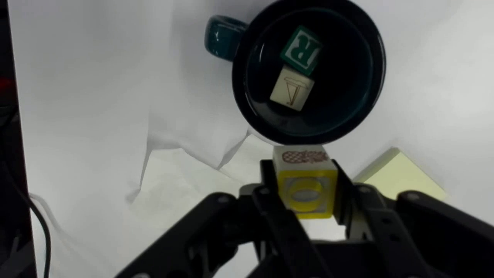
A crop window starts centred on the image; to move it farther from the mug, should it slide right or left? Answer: left
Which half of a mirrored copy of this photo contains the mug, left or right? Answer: left
